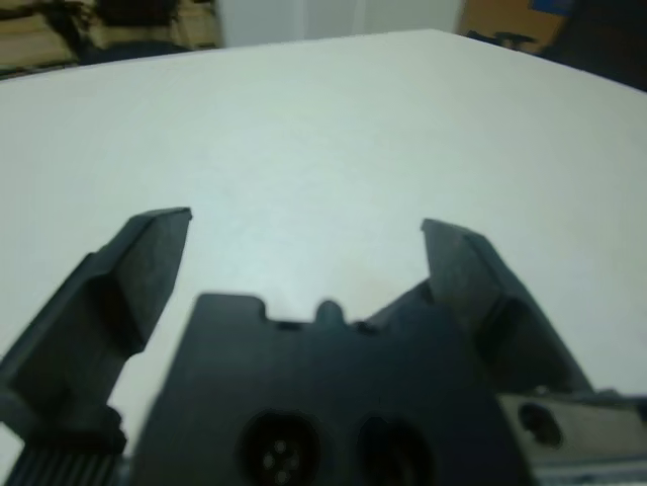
what's the gap in depth from point (640,348) to point (93,162)
Give it in inches. approx. 3.6 inches
Which of these is closer to the viewer: point (65,254) or point (37,53)? point (65,254)
What distance is point (65,255) from the camera at? Give it in inches. approx. 7.8 inches
